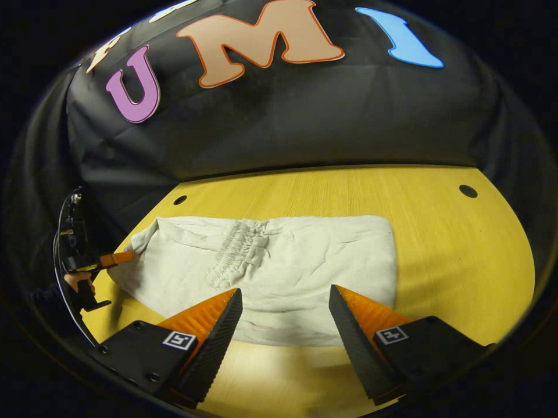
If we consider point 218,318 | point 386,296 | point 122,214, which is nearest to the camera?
point 218,318

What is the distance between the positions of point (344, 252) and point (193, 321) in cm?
22.3

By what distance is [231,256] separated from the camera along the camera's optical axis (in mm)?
277

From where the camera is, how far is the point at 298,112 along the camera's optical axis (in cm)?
38.1

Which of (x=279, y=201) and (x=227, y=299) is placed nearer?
(x=227, y=299)

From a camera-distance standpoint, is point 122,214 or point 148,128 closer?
point 148,128

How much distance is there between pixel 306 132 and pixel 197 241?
0.388 m

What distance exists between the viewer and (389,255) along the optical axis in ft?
0.714

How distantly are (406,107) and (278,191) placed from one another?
432mm

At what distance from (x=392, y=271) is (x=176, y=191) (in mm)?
839

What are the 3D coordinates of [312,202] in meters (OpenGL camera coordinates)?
(0.076, 0.016, -0.419)

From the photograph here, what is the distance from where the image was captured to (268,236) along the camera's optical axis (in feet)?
1.060

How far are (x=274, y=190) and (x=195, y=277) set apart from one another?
327 mm

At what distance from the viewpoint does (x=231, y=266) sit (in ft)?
0.880

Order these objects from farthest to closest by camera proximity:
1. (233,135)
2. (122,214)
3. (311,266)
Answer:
1. (122,214)
2. (233,135)
3. (311,266)

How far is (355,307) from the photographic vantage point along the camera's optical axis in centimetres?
10.0

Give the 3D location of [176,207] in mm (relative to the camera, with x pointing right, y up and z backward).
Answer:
(-376, 8, -613)

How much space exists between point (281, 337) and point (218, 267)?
0.155 meters

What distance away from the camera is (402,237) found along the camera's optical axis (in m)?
0.266

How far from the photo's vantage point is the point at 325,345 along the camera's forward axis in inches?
6.32

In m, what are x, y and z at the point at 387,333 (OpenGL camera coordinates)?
(0.052, -0.068, -0.058)

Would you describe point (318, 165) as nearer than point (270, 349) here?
No

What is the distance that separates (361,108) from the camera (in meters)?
0.341
